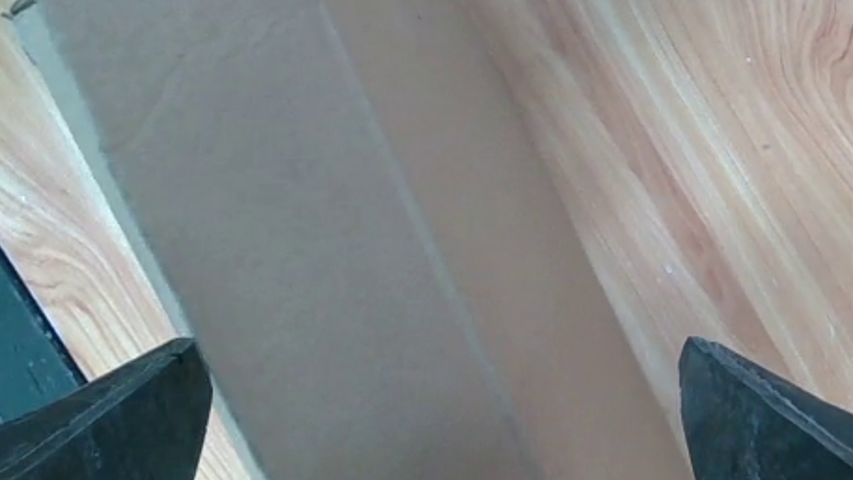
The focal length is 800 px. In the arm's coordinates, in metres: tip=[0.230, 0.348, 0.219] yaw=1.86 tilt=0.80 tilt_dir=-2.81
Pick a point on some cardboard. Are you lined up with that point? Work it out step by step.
Cardboard: pixel (284, 99)
Where the gripper would land if lowered straight down: (411, 361)
Gap right in the image ≈ -0.021 m
Gap up in the image ≈ 0.047 m
Image right, in the arm's axes = (cos(yaw), sin(yaw)) = (cos(1.86), sin(1.86)) = (-0.285, 0.958)
Image up, in the arm's axes = (-sin(yaw), cos(yaw)) = (-0.958, -0.285)
Move = gap right * image right + gap up * image up = -0.021 * (-0.285, 0.958) + 0.047 * (-0.958, -0.285) = (-0.039, -0.034) m
Goal = tip + move = (0.230, 0.348) + (-0.039, -0.034) = (0.191, 0.314) m
Length of the move = sqrt((-0.039)^2 + (-0.034)^2) = 0.052 m
Lined up (within 0.02 m)? 0.052 >= 0.02, so no
